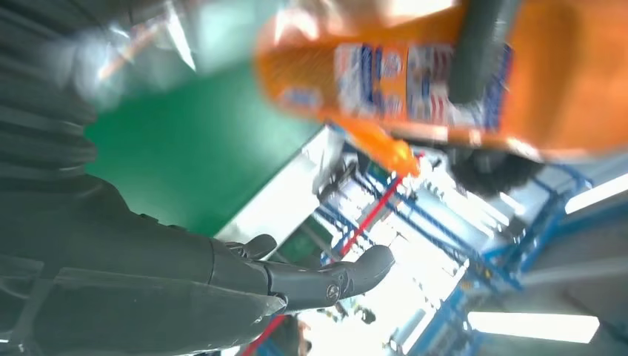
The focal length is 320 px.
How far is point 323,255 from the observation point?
2.152m

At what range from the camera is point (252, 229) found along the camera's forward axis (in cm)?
85.1

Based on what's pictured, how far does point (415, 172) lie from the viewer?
2.069 ft

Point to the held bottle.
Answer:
(443,81)
